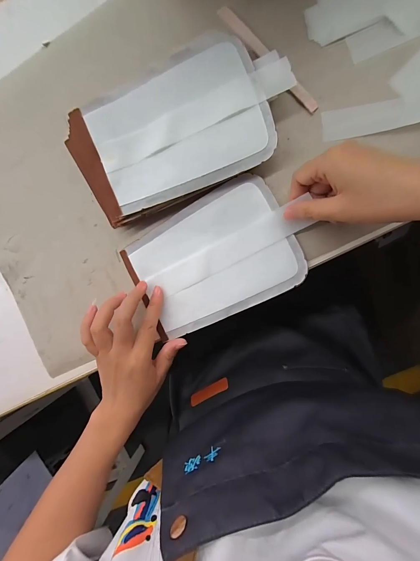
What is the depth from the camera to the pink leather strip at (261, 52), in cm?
28.1
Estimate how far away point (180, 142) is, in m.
0.270
